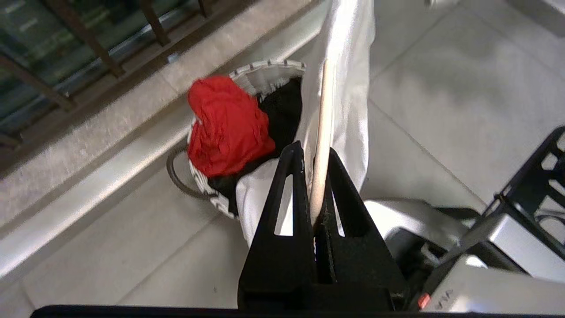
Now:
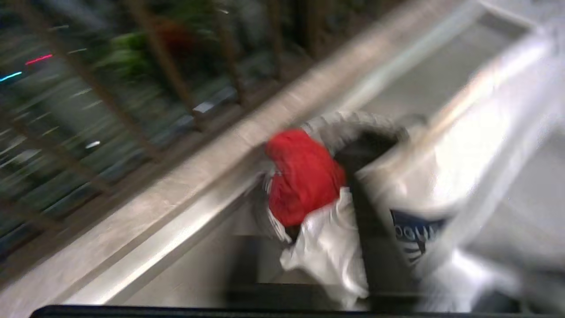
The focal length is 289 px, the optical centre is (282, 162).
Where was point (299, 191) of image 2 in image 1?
[219, 142]
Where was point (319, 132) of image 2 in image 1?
[249, 78]
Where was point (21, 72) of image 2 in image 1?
out of view
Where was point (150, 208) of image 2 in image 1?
[66, 159]
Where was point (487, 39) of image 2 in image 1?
out of view
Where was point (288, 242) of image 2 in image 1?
[209, 193]
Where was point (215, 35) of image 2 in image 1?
out of view
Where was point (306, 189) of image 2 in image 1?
[226, 140]
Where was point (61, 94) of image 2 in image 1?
out of view
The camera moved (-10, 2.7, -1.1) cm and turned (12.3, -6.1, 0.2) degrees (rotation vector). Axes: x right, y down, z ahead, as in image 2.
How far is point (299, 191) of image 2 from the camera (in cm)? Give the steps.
Same point in image 1: (219, 142)
Lens distortion: small
Corrected for the turn = (219, 142) rotated by (-12.3, 6.1, -0.2) degrees = (250, 204)
Parallax in x = 250 - 299 = -49 px
Pixels from centre = 250 - 282 = -32 px
Depth = (focal length * move right - pixels from centre * move ahead) / parallax = (289 * (-10) - (-32) * (-1.1)) / (-49) = (-2890 - 35.2) / (-49) = -2925.2 / (-49) = 59.7 cm
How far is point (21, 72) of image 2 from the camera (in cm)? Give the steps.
Same point in image 1: out of view, so can't triangulate
Depth by eye: about 43.1 cm
